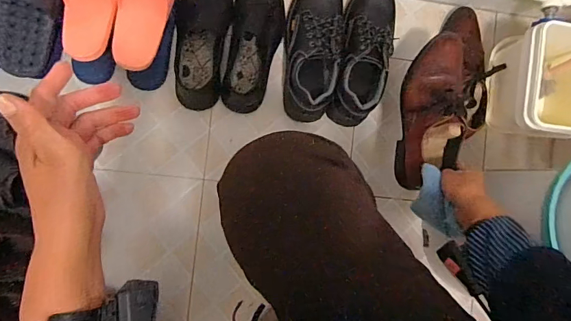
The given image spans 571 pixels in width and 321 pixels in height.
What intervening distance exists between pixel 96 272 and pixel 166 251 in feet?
1.600

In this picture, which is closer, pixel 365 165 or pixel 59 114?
pixel 59 114

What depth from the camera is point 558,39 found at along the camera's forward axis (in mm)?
839

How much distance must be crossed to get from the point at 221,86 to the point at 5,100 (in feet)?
1.719

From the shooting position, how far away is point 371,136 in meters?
0.856

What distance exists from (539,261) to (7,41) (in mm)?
867

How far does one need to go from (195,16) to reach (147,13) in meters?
0.123

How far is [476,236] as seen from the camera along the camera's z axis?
514 mm

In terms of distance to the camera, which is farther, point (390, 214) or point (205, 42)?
point (390, 214)

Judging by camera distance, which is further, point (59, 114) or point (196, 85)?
point (196, 85)

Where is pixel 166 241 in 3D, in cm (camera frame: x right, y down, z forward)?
(-23.9, 16.1, 81.1)

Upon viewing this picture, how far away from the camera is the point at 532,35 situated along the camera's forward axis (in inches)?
28.25

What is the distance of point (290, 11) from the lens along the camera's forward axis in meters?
0.812

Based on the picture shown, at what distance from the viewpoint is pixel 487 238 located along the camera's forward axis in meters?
0.503

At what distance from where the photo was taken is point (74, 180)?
1.010ft

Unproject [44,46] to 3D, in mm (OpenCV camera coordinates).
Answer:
(-440, -208, 721)

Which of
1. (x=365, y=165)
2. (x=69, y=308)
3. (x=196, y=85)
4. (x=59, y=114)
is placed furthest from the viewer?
(x=365, y=165)

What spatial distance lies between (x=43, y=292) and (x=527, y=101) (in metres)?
0.761

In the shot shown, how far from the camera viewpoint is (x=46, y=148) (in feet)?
0.992

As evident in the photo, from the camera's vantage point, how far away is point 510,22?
90.2cm

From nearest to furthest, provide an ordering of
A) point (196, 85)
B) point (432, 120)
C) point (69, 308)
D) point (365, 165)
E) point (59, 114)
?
point (69, 308) < point (59, 114) < point (432, 120) < point (196, 85) < point (365, 165)

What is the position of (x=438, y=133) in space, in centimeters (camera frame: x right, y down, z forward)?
(25.4, -4.6, 67.8)
